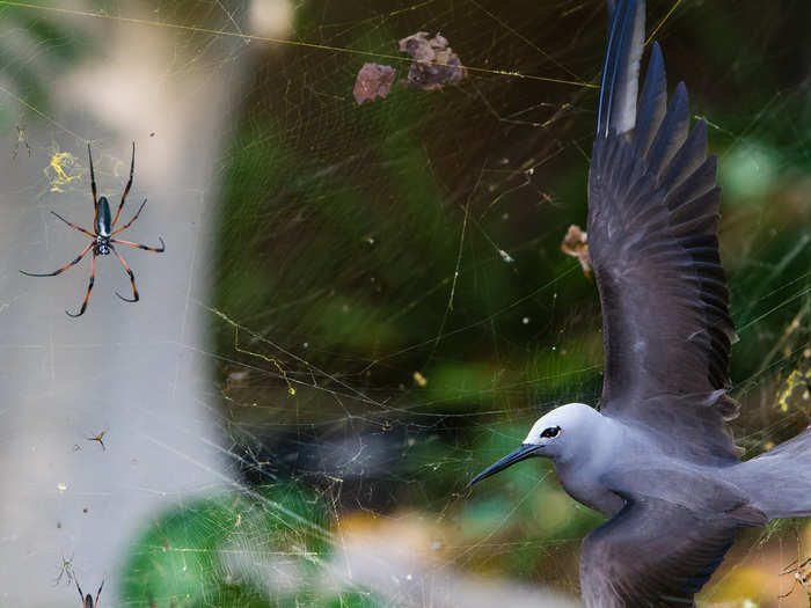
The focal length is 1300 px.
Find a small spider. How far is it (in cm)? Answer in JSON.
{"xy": [103, 236], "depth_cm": 65.3}
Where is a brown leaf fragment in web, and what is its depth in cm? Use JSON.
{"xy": [431, 61], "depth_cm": 69.4}
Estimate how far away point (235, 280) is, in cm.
67.8
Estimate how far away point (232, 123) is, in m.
0.671
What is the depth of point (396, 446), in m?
0.698
